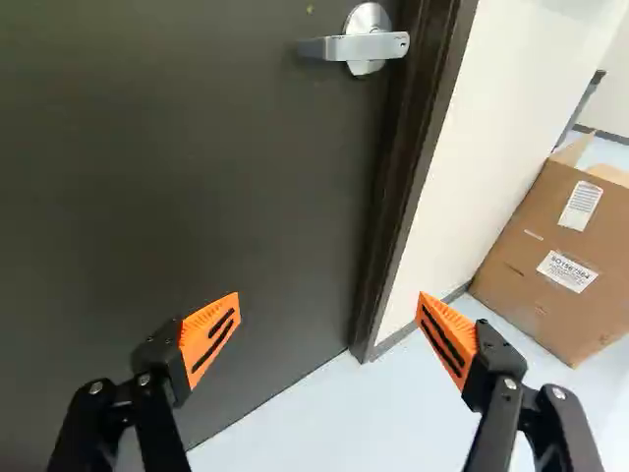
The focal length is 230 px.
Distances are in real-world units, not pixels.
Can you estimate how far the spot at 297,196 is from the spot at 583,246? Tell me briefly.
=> 97.7 centimeters or so.
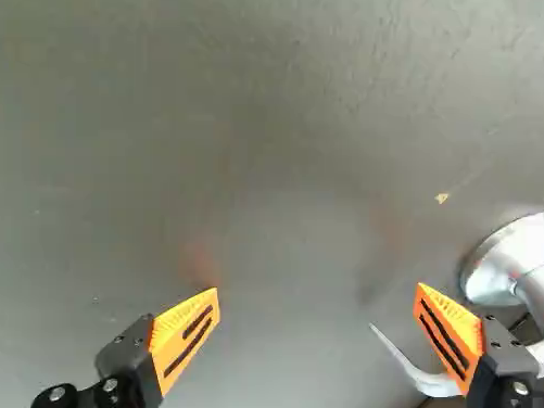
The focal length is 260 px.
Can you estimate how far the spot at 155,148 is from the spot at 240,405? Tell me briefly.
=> 25.7 centimeters or so.
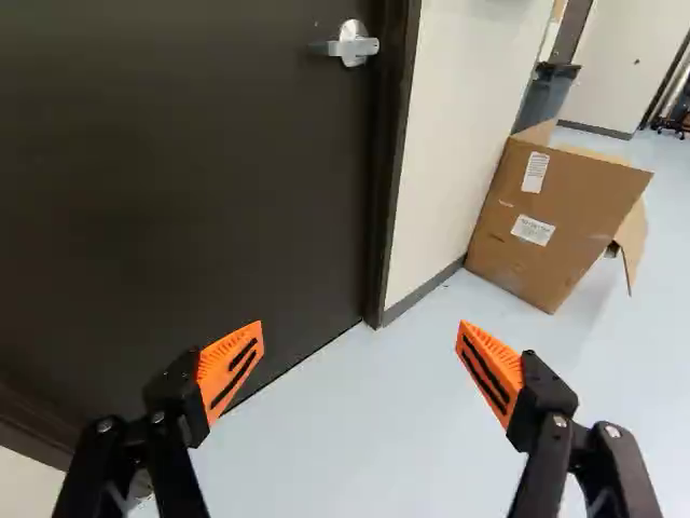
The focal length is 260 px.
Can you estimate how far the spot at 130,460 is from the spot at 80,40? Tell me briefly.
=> 52.2 centimeters or so.
